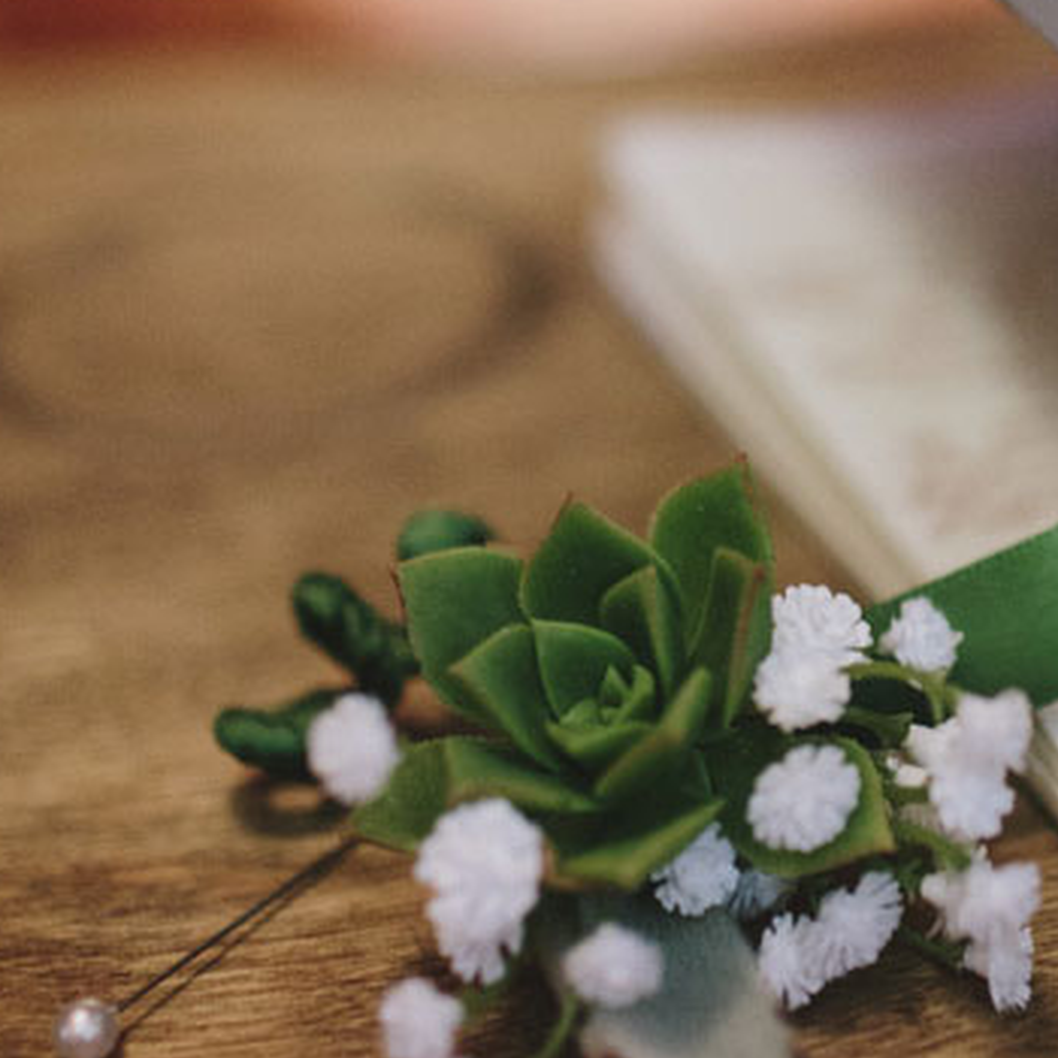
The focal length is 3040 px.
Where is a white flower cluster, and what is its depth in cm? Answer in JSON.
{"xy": [705, 872], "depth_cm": 25.8}
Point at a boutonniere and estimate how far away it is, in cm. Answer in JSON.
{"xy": [684, 799], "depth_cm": 26.0}
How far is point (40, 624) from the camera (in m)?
0.343
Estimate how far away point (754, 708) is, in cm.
26.8
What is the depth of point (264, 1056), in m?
0.269
